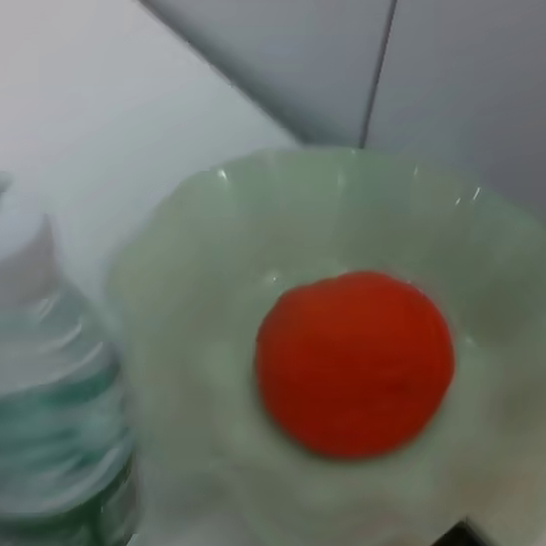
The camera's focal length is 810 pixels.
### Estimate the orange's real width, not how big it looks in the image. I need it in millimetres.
80

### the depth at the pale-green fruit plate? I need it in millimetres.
380

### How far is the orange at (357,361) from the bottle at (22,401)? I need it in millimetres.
137

